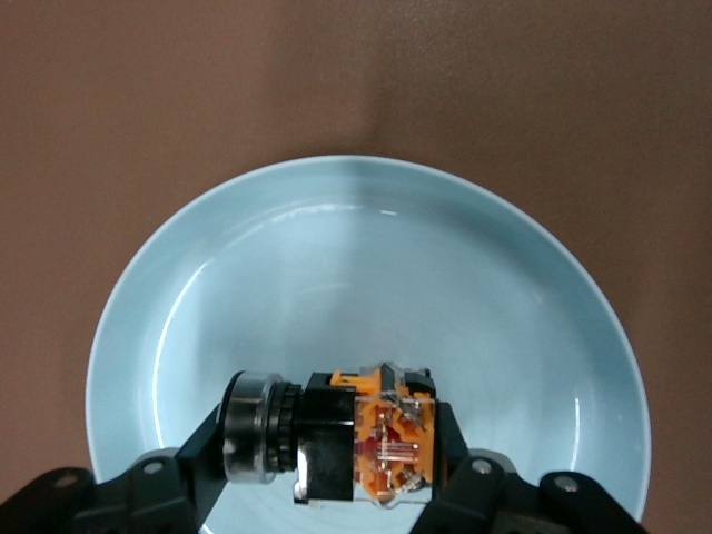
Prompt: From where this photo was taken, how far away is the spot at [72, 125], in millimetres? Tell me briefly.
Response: The z-distance from the camera to the spot at [72, 125] is 162 millimetres.

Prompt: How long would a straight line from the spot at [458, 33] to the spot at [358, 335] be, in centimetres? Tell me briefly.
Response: The distance from the spot at [458, 33] to the spot at [358, 335] is 10.6 centimetres.

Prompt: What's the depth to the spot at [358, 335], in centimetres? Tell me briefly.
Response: The spot at [358, 335] has a depth from the camera of 15.1 centimetres.

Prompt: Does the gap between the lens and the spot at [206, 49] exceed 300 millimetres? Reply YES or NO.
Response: NO.

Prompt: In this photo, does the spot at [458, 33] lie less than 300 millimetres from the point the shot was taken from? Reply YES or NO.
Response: YES.

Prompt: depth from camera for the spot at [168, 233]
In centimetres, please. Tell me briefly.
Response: The z-distance from the camera to the spot at [168, 233] is 14.7 centimetres.

